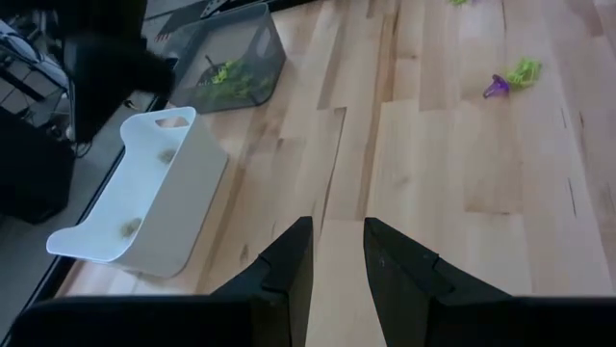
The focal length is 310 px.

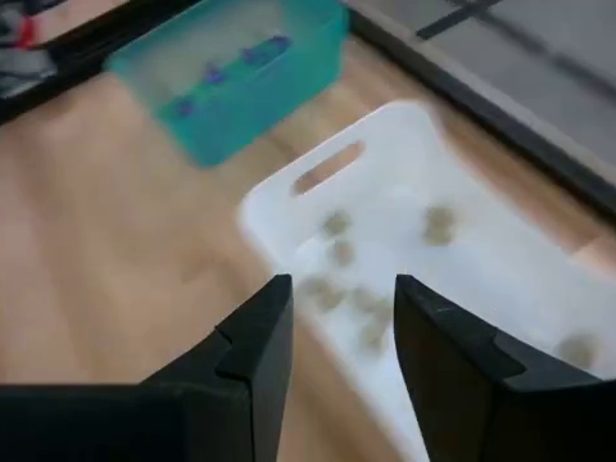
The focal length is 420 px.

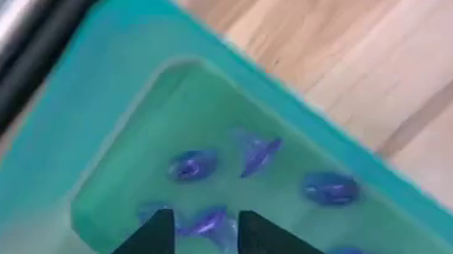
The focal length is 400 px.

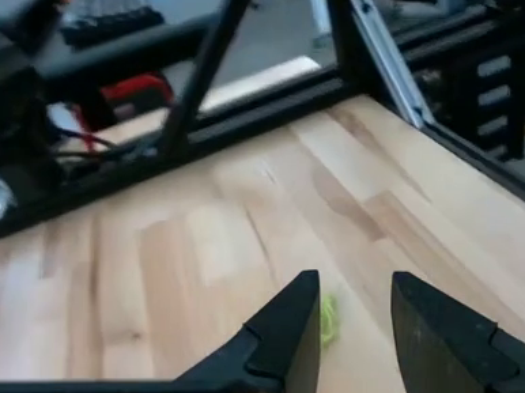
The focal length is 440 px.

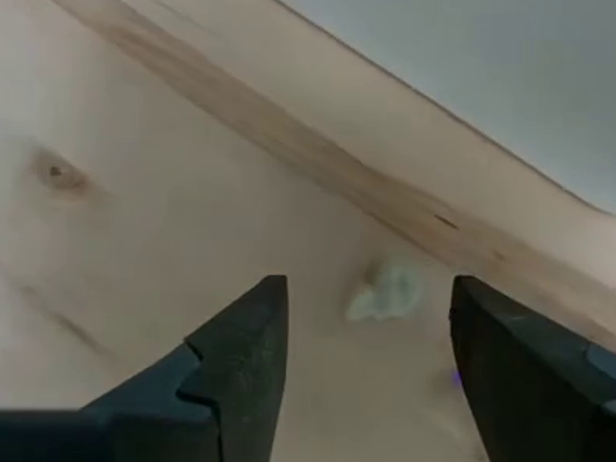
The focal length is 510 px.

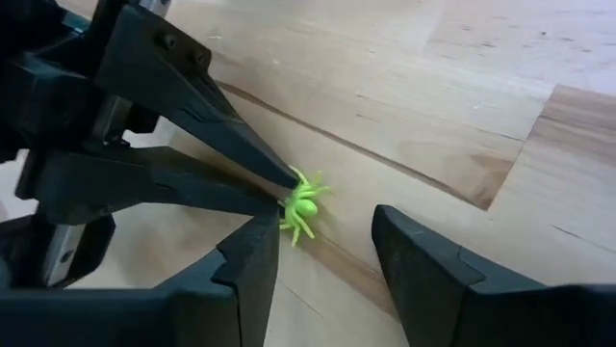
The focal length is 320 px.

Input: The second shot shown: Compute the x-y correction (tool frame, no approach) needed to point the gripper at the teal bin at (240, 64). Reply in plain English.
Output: You point straight at the teal bin at (240, 64) after moving 8.7cm left and 6.4cm up.
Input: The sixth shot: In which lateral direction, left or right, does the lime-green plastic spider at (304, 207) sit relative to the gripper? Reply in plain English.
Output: Compared with the jaws, the lime-green plastic spider at (304, 207) is off to the left.
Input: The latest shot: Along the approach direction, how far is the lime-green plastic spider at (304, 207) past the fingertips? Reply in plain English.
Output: Moving straight along its axis, the tool tip reaches the level of the lime-green plastic spider at (304, 207) after 1.5cm.
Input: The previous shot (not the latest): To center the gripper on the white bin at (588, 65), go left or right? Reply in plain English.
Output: The lateral correction needed for the white bin at (588, 65) is to the right.
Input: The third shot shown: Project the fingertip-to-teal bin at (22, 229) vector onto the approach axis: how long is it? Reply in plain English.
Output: The approach depth from the fingertips to the teal bin at (22, 229) is about 8.9cm.
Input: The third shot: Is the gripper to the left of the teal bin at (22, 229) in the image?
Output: No
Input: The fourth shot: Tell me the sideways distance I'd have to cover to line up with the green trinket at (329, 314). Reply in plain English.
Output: Seen from the wrist camera, the green trinket at (329, 314) is offset from the fingertips by 0.3cm left.
